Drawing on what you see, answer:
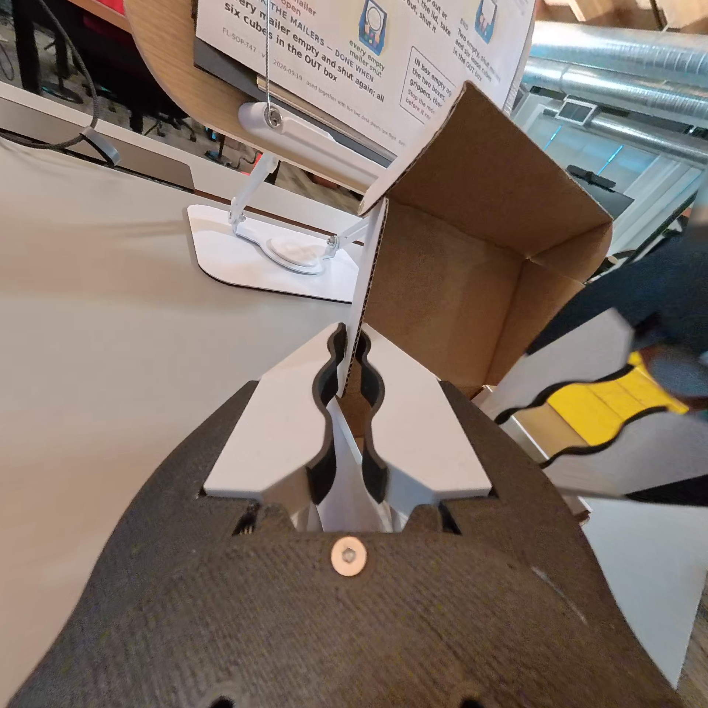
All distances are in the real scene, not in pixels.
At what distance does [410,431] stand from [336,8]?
275 mm

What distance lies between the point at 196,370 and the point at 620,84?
6749mm

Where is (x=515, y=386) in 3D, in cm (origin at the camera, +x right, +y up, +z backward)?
(8.7, -1.8, -16.0)

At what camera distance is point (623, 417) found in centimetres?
34.4

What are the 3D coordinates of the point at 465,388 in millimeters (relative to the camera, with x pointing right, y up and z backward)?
(90, -28, -239)

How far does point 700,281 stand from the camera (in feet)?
0.355

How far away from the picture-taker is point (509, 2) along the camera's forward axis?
10.64 inches

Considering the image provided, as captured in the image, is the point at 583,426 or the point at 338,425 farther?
the point at 583,426

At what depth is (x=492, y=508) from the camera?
0.061m

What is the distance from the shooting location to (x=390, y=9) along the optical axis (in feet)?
0.703

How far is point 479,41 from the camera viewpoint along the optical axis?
0.265m

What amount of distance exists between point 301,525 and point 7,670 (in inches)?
3.87

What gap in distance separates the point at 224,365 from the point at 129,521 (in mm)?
161

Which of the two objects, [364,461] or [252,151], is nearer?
[364,461]

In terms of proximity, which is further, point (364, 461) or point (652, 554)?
point (652, 554)

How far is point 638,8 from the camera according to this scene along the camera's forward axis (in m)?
3.810

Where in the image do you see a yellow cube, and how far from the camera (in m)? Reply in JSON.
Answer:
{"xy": [597, 394], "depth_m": 0.365}

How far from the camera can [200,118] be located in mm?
187
